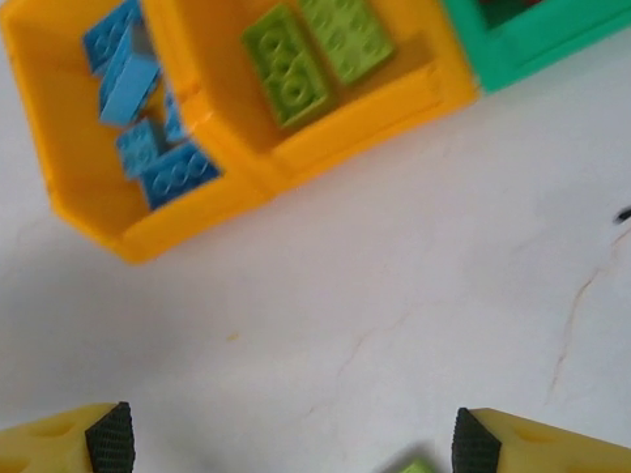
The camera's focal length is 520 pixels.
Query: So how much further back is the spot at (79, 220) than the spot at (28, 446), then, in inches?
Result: 9.4 in
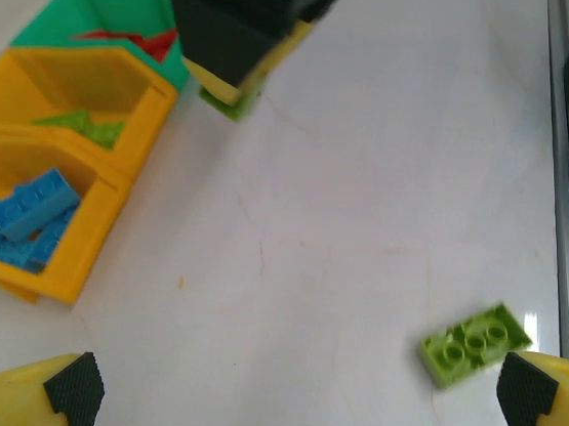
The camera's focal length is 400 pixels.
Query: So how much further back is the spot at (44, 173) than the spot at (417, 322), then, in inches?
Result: 2.3 in
